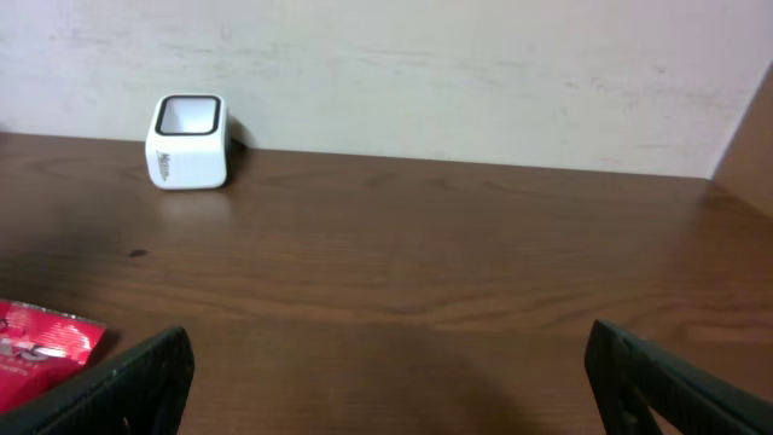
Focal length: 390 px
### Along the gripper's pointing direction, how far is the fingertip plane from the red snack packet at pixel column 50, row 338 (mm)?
Approx. 131mm

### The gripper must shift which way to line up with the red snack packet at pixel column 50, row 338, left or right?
Left

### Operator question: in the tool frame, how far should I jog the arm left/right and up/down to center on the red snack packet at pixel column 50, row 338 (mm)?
Left by 227mm, down by 114mm

